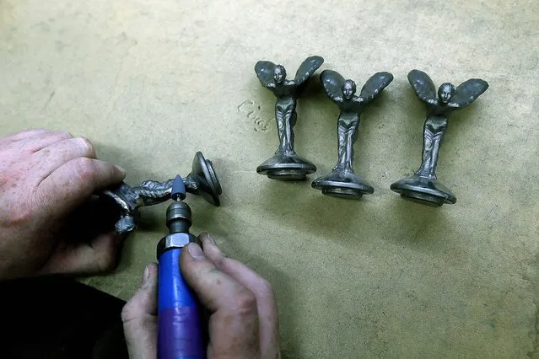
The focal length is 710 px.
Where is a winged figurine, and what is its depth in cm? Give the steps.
Pixel: (435, 134)
Endpoints: (420, 201), (447, 83)
Size in the image = sqrt((447 - 420)**2 + (201 - 83)**2) = 121 px
True size ~ 8.9 cm
Distance from the camera = focal length * true size / size in the image = 710 * 8.9 / 121 = 52.2 cm
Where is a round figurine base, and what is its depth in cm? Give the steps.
Pixel: (423, 191)
Endpoints: (392, 184), (455, 198)
Size in the image = sqrt((455 - 392)**2 + (198 - 184)**2) = 65 px
True size ~ 4.5 cm
Distance from the camera = focal length * true size / size in the image = 710 * 4.5 / 65 = 49.2 cm
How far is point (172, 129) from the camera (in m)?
0.565
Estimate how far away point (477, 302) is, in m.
0.500
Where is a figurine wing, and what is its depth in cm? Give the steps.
Pixel: (468, 93)
Endpoints: (450, 105), (485, 81)
Size in the image = sqrt((485 - 450)**2 + (105 - 81)**2) = 42 px
True size ~ 3.2 cm
Distance from the camera = focal length * true size / size in the image = 710 * 3.2 / 42 = 54.1 cm
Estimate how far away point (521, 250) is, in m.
0.509
